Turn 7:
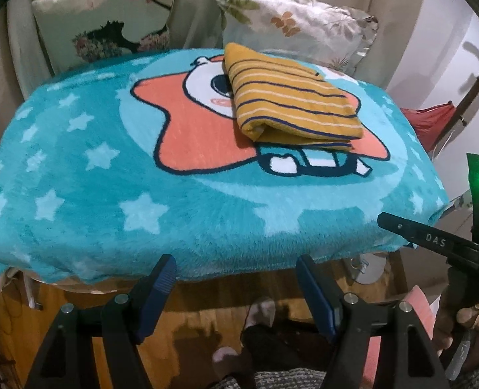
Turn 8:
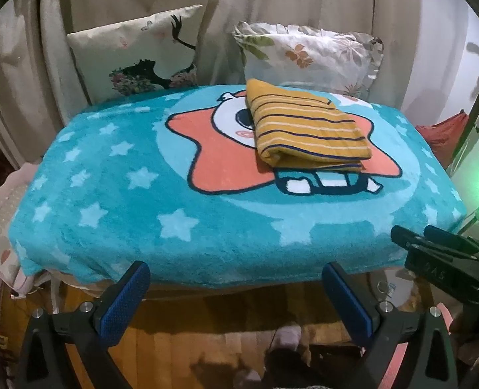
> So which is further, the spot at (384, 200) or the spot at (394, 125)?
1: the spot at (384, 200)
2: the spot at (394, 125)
2
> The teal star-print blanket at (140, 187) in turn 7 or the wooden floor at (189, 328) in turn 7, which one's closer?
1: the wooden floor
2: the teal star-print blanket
2
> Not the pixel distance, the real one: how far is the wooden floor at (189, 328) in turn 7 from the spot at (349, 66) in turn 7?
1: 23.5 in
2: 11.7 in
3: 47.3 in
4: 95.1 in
3
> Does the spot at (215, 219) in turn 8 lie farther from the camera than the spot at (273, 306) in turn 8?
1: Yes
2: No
2
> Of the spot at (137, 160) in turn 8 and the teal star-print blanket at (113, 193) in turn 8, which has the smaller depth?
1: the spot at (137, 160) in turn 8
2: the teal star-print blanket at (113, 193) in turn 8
2
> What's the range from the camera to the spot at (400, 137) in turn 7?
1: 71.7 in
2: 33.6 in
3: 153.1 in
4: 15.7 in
4
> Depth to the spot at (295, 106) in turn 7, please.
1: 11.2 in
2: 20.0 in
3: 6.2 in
1
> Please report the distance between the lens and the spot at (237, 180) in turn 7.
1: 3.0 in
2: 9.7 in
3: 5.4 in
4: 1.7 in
2
